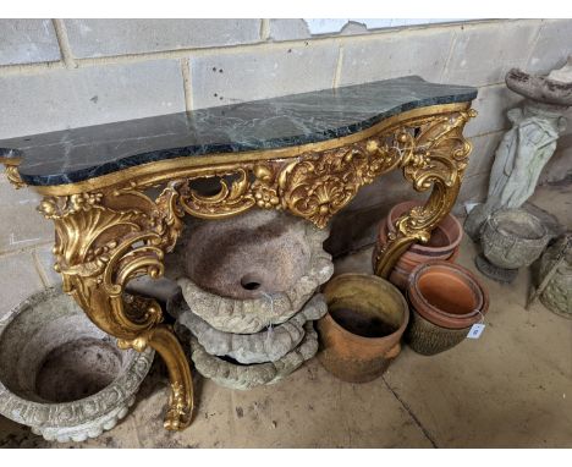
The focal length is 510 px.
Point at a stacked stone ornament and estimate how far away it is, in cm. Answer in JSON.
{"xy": [251, 296], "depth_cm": 179.9}
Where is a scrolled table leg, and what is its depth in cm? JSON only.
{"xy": [113, 264], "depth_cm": 125.0}
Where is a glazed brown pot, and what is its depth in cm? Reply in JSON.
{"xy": [361, 327], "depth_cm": 200.6}
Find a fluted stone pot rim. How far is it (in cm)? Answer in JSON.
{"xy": [267, 302], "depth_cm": 146.7}
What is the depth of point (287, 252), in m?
1.825
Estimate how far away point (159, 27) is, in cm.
139.4
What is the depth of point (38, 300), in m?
1.682
